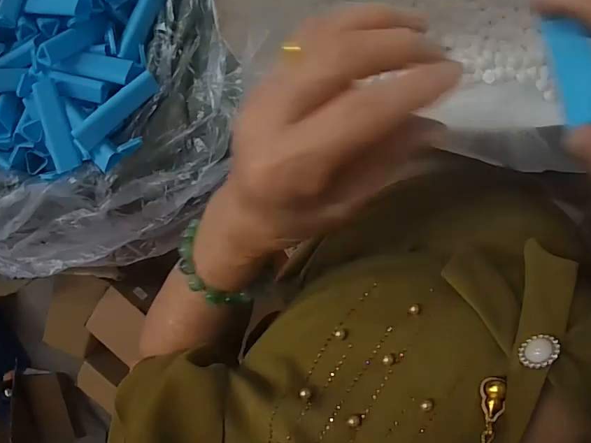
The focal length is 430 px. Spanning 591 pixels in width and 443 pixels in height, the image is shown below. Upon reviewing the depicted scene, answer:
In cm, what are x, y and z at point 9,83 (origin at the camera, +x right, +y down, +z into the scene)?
(-29.6, -13.1, 35.4)

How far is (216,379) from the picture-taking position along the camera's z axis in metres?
0.219

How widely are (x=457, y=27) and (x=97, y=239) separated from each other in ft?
1.273

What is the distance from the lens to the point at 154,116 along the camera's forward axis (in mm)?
378

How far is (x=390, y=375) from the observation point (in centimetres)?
19.3

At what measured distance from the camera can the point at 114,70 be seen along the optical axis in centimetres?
35.4

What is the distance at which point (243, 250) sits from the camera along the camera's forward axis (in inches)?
8.94

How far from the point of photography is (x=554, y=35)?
0.162 m

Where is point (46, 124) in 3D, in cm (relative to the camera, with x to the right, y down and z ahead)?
(-23.3, -8.4, 34.7)

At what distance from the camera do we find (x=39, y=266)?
412 mm

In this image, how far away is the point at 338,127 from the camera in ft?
0.489

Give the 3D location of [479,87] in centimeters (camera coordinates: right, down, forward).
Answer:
(13.6, -9.7, 28.5)

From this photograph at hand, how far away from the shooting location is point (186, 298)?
0.281 meters
